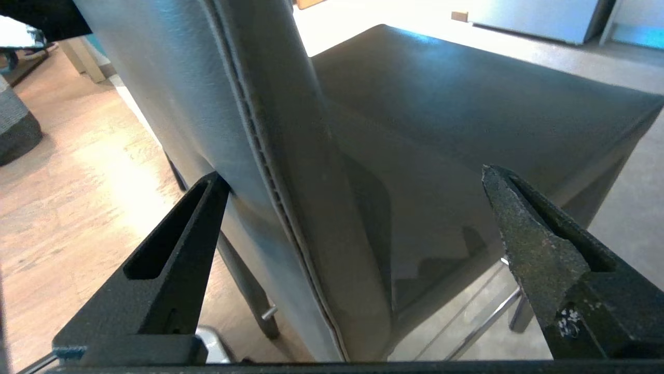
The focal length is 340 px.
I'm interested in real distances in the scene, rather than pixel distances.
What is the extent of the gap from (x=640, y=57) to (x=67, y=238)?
2333 millimetres

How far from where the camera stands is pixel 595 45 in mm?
1499

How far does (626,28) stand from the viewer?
4.560 ft

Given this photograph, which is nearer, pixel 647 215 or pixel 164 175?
pixel 647 215

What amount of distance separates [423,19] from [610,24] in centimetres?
96.7

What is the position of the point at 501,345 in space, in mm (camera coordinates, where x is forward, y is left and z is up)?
(684, -345, -323)

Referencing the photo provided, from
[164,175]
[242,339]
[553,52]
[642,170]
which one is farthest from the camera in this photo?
[553,52]

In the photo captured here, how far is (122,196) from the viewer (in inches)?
49.02

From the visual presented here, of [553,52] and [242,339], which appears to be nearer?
[242,339]

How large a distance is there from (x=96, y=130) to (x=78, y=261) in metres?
0.901

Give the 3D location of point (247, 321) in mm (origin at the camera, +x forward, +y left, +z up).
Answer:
(810, 212, -324)

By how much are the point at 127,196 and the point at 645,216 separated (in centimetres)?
161.5

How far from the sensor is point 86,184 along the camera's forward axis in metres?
1.387

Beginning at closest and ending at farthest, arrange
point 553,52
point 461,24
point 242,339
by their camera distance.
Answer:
point 242,339 → point 553,52 → point 461,24

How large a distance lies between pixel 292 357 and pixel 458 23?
1.964 m

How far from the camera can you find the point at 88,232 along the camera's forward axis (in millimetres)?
1158

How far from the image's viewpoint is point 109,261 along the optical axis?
40.53 inches

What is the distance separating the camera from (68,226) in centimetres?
120.0

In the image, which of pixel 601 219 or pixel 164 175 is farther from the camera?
pixel 164 175

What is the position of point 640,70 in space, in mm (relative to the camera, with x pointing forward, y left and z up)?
(1315, -1221, 470)

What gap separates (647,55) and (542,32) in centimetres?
41.3

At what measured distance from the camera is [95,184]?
1.365m

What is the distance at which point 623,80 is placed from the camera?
1.292m
